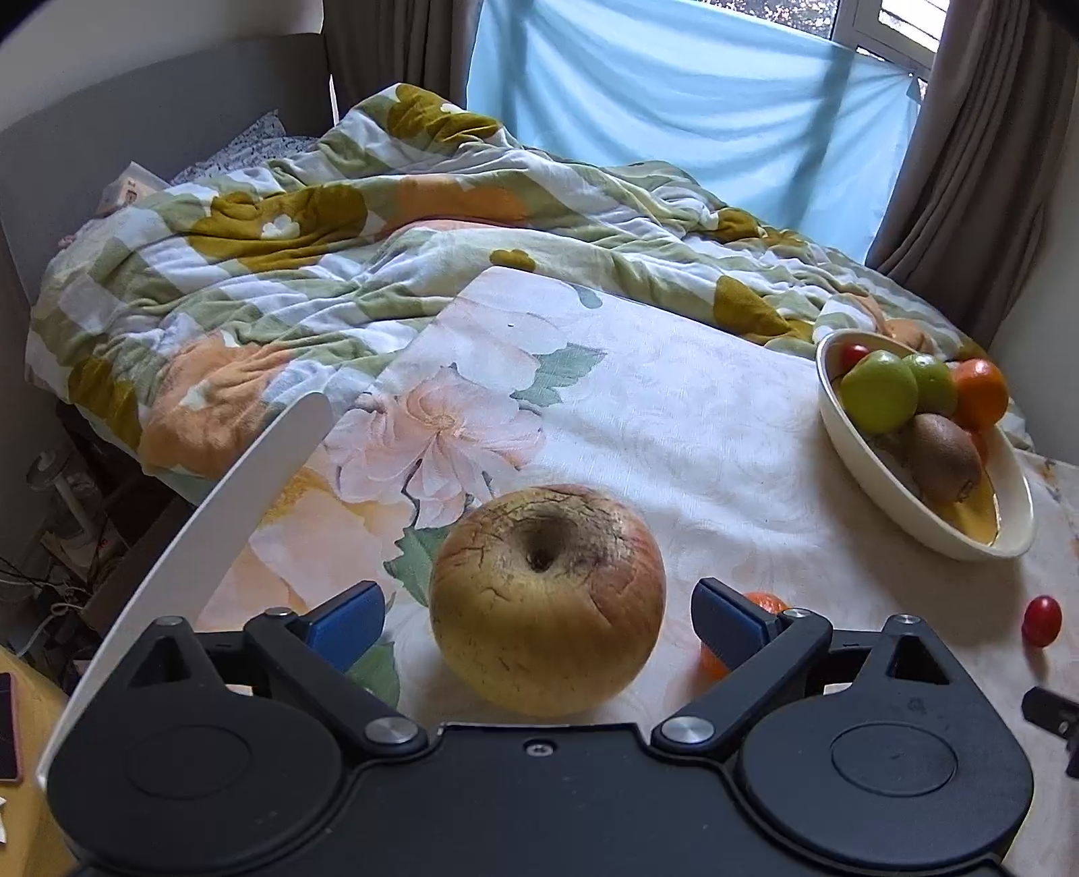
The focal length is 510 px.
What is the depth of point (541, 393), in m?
0.258
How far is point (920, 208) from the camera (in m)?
0.932
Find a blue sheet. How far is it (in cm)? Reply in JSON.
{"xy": [674, 101], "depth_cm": 109.3}
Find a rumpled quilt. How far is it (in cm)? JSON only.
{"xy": [324, 256], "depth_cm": 71.3}
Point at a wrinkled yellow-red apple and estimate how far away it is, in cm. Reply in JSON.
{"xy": [546, 600], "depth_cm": 12.0}
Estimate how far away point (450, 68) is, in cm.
103.9
